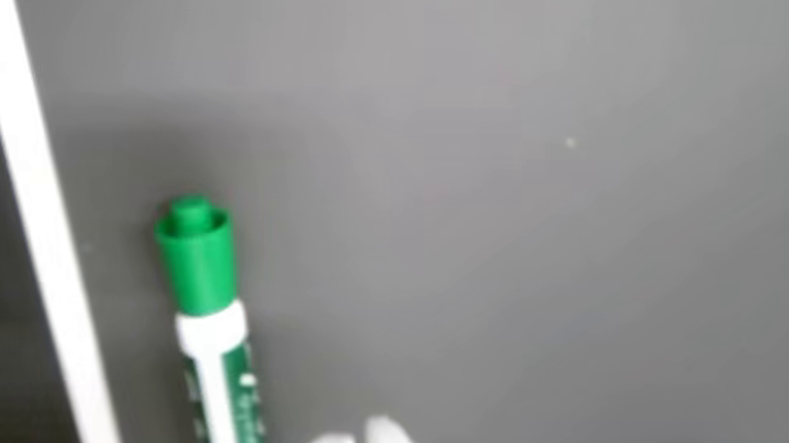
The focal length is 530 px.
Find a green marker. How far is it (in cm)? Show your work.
Pixel: (194, 235)
Edge pixels: (186, 364), (249, 351)
Span in pixels = √((249 − 186)² + (364 − 351)²) = 64 px
Real span ≈ 1.5 cm
Distance = focal length × real span / span in pixels = 530 × 1.5 / 64 = 12.4 cm
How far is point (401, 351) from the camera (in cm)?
14.4
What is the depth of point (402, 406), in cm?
15.0
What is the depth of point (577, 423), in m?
0.147
